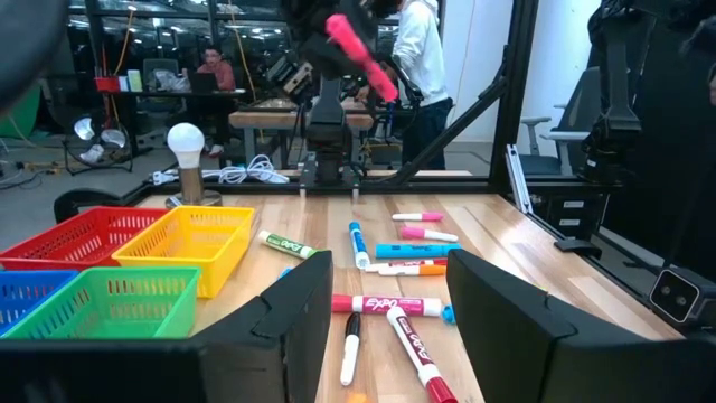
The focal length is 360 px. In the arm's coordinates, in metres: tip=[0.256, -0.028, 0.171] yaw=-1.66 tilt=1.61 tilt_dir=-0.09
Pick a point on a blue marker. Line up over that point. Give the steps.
Blue marker: pixel (386, 251)
Spot straight below the gripper: below the image
Offset right in the image ≈ 0.019 m
Offset up in the image ≈ 0.358 m
Image right, in the arm's axes = (cos(yaw), sin(yaw)) = (cos(-1.66), sin(-1.66)) = (-0.089, -0.996)
Image up, in the arm's axes = (-sin(yaw), cos(yaw)) = (0.996, -0.089)
Move = offset right × image right + offset up × image up = 0.019 × (-0.089, -0.996) + 0.358 × (0.996, -0.089) = (0.355, -0.051) m
New position = tip + move = (0.256, -0.028) + (0.355, -0.051) = (0.611, -0.079) m
Length of the move = √(0.355² + (-0.051)²) = 0.359 m
Lined up to begin with (within 0.02 m)? 0.359 ≥ 0.02, so no
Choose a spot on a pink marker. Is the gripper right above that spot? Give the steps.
Pink marker: pixel (429, 374)
Spot straight below the gripper: below the image
Offset right in the image ≈ 0.041 m
Offset up in the image ≈ 0.138 m
Image right, in the arm's axes = (cos(yaw), sin(yaw)) = (cos(-1.66), sin(-1.66)) = (-0.089, -0.996)
Image up, in the arm's axes = (-sin(yaw), cos(yaw)) = (0.996, -0.089)
Move = offset right × image right + offset up × image up = 0.041 × (-0.089, -0.996) + 0.138 × (0.996, -0.089) = (0.134, -0.053) m
New position = tip + move = (0.256, -0.028) + (0.134, -0.053) = (0.390, -0.081) m
Length of the move = √(0.134² + (-0.053)²) = 0.144 m
Lined up (within 0.02 m)? 0.144 ≥ 0.02, so no
